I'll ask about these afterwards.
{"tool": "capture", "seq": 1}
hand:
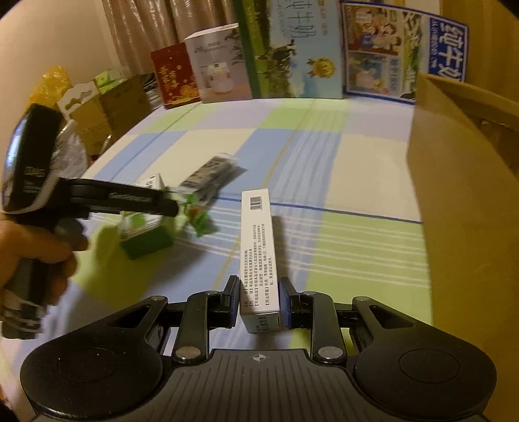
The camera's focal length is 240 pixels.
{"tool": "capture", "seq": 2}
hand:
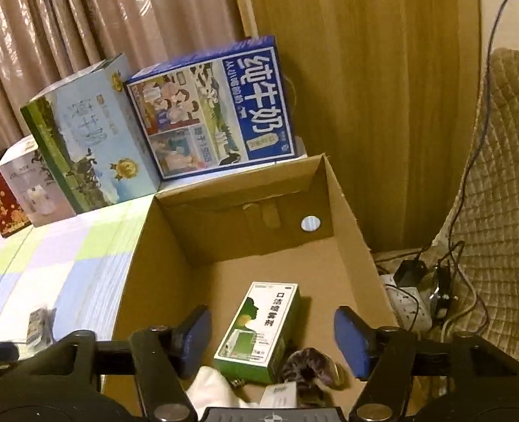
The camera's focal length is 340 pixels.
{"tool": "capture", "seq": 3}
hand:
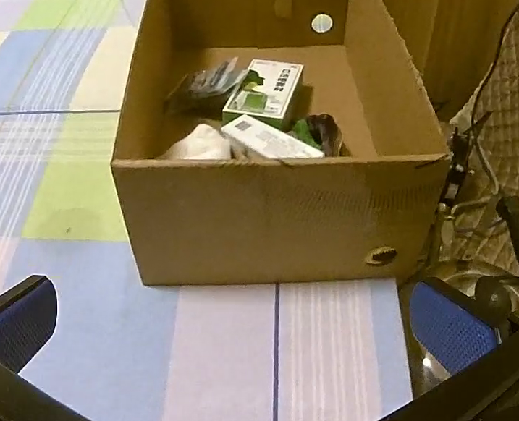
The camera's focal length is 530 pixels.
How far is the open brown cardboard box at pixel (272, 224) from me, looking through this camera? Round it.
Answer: 36cm
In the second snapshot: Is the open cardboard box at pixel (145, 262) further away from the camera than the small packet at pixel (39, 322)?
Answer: nope
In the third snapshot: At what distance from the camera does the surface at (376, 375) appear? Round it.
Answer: 37cm
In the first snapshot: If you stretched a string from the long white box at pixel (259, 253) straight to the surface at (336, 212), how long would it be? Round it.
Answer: 13cm
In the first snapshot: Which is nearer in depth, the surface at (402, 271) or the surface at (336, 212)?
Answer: the surface at (402, 271)
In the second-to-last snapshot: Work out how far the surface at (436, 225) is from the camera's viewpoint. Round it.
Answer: 93cm
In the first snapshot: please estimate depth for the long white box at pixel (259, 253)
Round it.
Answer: 15cm
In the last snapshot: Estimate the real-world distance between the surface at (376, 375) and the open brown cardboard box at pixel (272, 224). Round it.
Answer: 13cm
